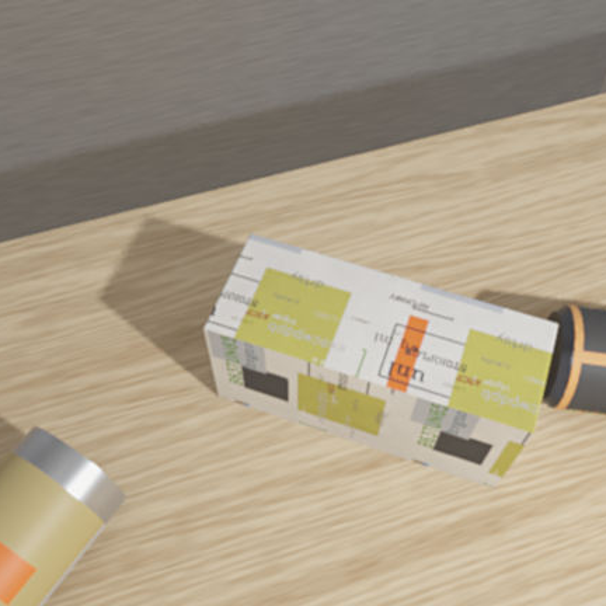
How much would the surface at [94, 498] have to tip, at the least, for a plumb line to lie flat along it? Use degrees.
32

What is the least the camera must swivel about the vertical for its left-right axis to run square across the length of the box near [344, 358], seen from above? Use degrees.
70

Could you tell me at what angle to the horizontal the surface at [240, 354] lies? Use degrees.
90

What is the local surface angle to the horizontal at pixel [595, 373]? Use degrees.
43

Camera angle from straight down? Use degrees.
32

